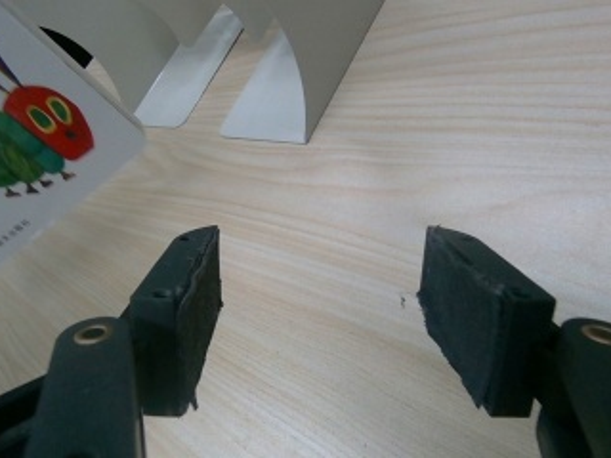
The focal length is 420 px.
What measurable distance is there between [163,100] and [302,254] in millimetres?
236

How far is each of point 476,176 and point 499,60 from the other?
0.225 ft

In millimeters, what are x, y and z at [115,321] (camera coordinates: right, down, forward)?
(-32, 16, 68)

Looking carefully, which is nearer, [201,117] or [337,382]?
[337,382]

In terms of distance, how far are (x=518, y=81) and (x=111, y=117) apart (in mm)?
203

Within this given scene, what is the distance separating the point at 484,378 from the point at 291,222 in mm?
156

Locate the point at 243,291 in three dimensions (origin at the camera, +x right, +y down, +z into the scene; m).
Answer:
(-0.033, 0.032, 0.216)

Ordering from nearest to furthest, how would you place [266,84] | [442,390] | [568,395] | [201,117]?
[568,395] < [442,390] < [266,84] < [201,117]

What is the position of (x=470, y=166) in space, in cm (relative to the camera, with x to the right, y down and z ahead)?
(7.4, -2.8, 18.9)

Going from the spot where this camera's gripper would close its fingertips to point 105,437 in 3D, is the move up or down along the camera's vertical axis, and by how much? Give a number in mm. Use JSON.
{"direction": "down", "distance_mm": 18}

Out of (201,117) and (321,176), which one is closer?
(321,176)

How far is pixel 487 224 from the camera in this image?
0.565 ft

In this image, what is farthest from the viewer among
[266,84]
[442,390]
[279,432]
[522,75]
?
[266,84]

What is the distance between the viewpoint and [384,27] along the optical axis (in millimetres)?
265

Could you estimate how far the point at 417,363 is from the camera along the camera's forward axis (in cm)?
15.9

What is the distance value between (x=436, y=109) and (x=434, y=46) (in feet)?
0.155

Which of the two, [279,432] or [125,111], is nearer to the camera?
[279,432]

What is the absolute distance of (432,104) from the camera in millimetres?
216

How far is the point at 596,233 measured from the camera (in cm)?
15.2

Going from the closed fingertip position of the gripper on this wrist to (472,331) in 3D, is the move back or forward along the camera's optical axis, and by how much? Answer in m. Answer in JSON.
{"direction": "back", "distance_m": 0.033}

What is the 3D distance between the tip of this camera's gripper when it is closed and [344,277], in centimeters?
8.2

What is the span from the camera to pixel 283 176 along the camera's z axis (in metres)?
0.243

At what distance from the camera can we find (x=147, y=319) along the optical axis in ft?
0.227

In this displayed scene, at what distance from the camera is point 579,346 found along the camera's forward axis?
65 millimetres

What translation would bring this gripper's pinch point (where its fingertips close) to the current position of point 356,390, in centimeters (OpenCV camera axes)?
(1.6, 5.7, 5.2)

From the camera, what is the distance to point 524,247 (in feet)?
0.531

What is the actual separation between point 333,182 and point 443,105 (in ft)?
0.220
